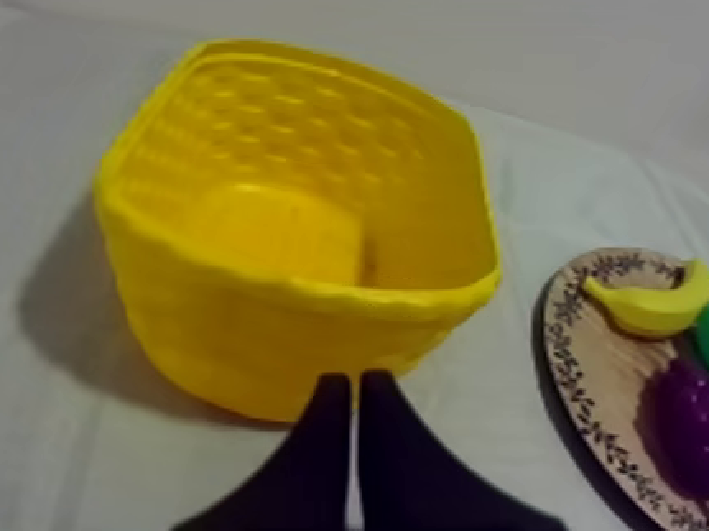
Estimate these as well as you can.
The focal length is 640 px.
- camera distance point 548,191 minus point 515,490: 27.4 cm
- closest between point 482,27 and point 162,155: point 162,155
- point 548,191 / point 162,155 distance: 39.5 cm
